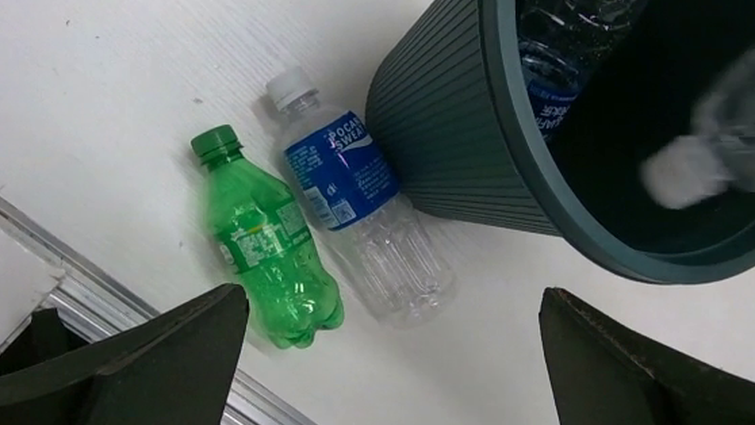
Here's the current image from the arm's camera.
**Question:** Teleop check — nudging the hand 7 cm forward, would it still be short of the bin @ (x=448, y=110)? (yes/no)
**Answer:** Yes

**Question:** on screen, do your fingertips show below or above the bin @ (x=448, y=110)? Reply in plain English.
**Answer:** In the camera image, the fingertips are below the bin @ (x=448, y=110).

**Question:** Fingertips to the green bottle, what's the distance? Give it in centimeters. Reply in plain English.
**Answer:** 22.6 cm from the fingertips.

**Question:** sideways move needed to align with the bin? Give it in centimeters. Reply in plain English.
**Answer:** For the bin: 2.5 cm to the right.

